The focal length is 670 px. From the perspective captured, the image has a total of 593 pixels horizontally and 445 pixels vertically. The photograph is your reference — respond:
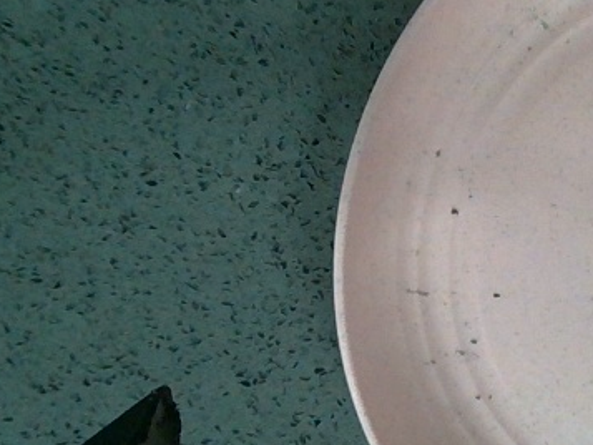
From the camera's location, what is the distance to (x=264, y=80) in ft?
0.619

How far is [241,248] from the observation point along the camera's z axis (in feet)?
0.631

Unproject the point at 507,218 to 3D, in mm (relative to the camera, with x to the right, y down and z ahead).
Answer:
(59, -1, 180)

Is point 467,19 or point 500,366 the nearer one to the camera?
point 467,19

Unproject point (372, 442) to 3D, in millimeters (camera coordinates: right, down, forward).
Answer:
(19, 55, 162)

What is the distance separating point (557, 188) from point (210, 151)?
9.7cm

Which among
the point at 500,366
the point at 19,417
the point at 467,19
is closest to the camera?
the point at 467,19

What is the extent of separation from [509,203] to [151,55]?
10.6cm

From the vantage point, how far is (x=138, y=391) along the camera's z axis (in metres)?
0.200

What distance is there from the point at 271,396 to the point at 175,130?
0.081m

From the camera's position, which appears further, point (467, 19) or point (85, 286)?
point (85, 286)

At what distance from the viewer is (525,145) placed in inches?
6.98

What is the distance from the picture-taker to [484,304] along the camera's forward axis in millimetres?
182

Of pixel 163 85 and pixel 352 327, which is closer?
pixel 352 327

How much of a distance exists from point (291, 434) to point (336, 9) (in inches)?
4.79

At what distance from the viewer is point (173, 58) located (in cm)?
19.1

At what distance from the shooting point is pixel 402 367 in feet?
0.580

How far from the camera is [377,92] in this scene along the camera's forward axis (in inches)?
6.22

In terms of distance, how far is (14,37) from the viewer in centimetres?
19.7

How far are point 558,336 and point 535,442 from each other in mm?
33

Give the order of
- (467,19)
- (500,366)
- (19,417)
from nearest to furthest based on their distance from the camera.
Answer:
(467,19) → (500,366) → (19,417)

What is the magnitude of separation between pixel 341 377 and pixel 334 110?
77 mm

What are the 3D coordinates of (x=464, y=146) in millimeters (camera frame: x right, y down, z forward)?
(45, -20, 176)
